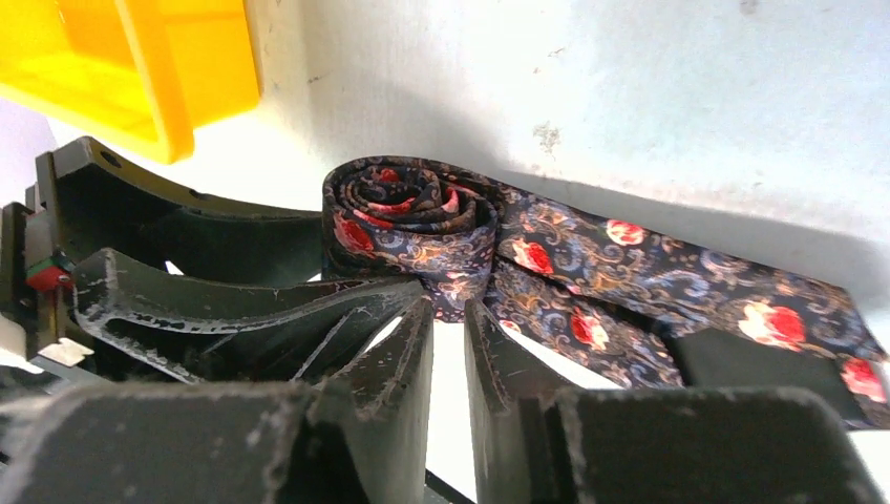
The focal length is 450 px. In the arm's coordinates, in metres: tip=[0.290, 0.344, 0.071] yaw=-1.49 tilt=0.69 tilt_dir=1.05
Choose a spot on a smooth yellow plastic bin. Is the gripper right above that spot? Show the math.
Smooth yellow plastic bin: at (162, 58)
Where the gripper would land: (516, 246)
Gap right in the picture ≈ -0.142 m
Gap up in the picture ≈ 0.070 m
Picture right, in the arm's axes = (cos(yaw), sin(yaw)) = (cos(-1.49), sin(-1.49)) = (0.081, -0.997)
Picture up, in the arm's axes = (-sin(yaw), cos(yaw)) = (0.997, 0.081)
Move = gap right × picture right + gap up × picture up = -0.142 × (0.081, -0.997) + 0.070 × (0.997, 0.081) = (0.058, 0.147) m
Goal = tip + move = (0.290, 0.344) + (0.058, 0.147) = (0.348, 0.491) m
Distance to move = √(0.058² + 0.147²) = 0.158 m
Lined up (within 0.02 m)? 0.158 ≥ 0.02, so no
